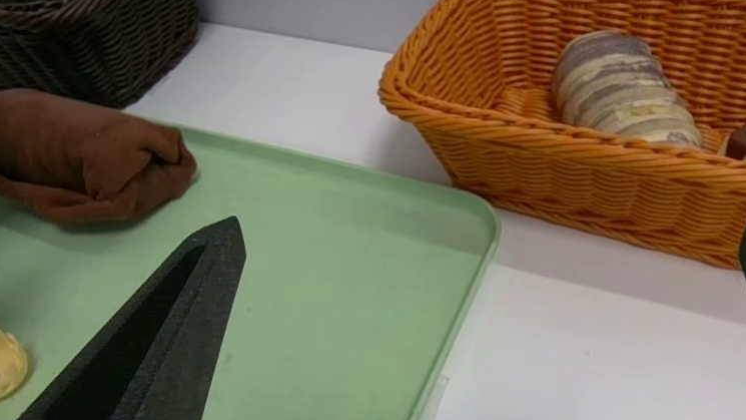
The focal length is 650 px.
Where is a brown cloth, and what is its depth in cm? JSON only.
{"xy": [92, 164], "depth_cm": 37.0}
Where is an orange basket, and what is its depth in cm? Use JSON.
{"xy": [666, 197], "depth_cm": 34.0}
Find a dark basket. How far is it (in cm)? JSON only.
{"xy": [88, 47], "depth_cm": 43.6}
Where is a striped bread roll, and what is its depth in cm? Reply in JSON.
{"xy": [617, 97], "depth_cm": 39.7}
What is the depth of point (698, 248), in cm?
37.4
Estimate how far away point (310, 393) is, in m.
0.323
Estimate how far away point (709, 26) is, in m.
0.434
